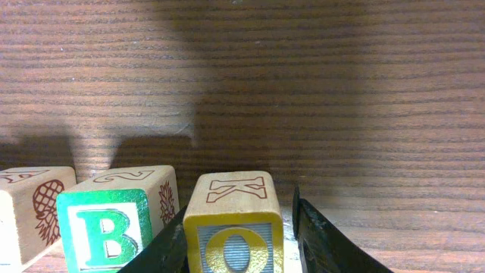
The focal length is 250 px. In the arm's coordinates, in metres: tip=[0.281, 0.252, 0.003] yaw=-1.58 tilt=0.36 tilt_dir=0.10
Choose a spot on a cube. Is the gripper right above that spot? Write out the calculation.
Cube: at (233, 219)
Going straight down, the gripper lands at: (239, 225)
Error right in the picture ~ -0.001 m
Error up in the picture ~ 0.012 m
Picture right, in the arm's axes = (cos(yaw), sin(yaw)) = (cos(-1.58), sin(-1.58)) = (-0.009, -1.000)
Picture up, in the arm's axes = (-sin(yaw), cos(yaw)) = (1.000, -0.009)
Move = error right * picture right + error up * picture up = -0.001 * (-0.009, -1.000) + 0.012 * (1.000, -0.009) = (0.012, 0.001) m
Target = tip + move = (0.281, 0.252) + (0.012, 0.001) = (0.293, 0.253) m
Length of the move = sqrt(0.012**2 + 0.001**2) = 0.012 m
Lined up (within 0.02 m)? 0.012 < 0.02, so yes
